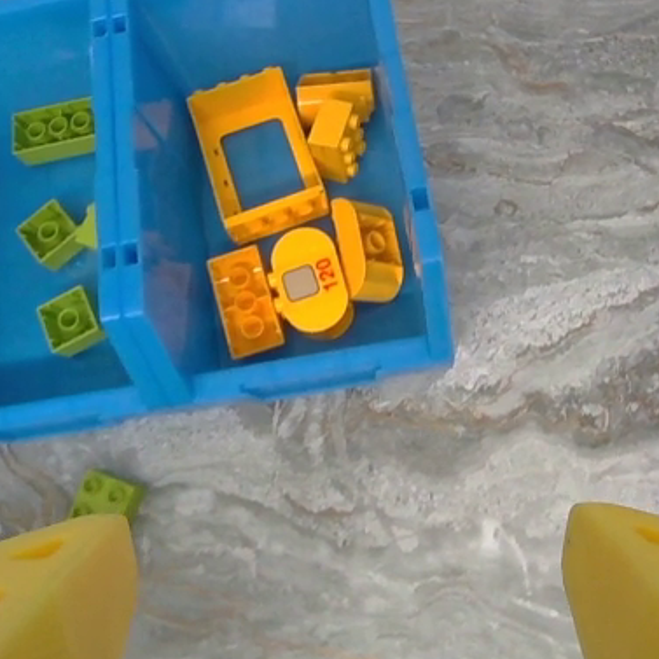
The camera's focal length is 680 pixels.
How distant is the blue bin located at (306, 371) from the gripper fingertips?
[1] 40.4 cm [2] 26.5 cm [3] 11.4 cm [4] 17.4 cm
2
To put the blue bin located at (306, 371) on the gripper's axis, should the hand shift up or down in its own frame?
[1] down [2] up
1
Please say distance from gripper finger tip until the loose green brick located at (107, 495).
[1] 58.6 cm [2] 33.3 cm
2
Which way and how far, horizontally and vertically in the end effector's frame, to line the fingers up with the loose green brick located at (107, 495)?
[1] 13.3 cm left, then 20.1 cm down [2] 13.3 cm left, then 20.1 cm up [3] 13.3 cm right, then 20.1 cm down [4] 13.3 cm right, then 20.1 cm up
1
